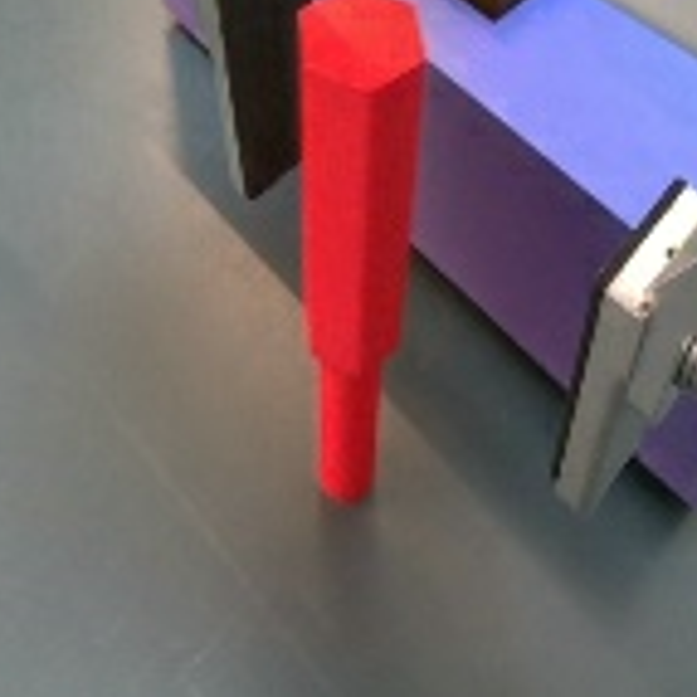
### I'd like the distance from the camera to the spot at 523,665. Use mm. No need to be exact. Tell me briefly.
It's roughly 179 mm from the lens.

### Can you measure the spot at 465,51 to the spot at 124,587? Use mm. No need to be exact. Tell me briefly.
Roughly 135 mm.

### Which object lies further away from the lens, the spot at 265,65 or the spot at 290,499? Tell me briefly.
That's the spot at 290,499.

